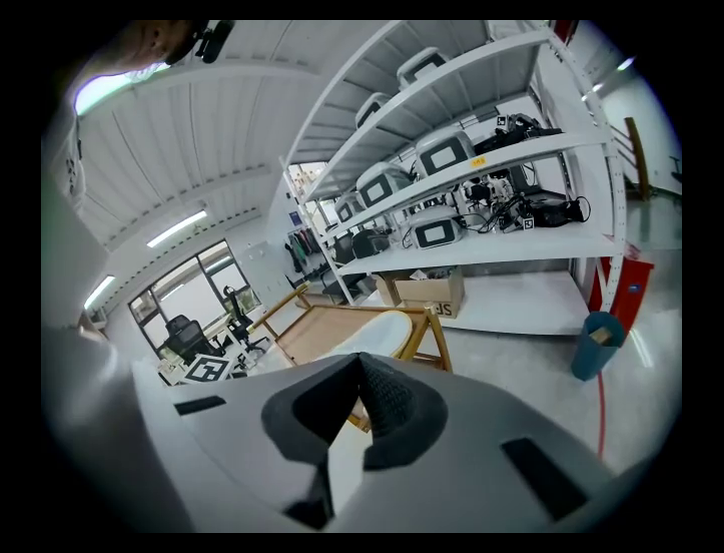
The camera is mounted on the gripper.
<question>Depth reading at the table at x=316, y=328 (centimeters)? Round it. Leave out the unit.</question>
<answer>58</answer>
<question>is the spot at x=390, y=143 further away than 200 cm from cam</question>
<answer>no</answer>
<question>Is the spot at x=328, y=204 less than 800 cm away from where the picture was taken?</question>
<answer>yes</answer>
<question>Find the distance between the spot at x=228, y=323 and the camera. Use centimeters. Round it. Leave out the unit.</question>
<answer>170</answer>
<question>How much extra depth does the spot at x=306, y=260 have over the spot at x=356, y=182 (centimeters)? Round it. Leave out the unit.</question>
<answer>280</answer>
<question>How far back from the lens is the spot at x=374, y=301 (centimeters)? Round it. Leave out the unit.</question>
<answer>162</answer>
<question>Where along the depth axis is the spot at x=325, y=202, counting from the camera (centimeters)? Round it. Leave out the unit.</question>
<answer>538</answer>
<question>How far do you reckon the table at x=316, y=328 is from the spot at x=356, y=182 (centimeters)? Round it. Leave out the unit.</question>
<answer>153</answer>
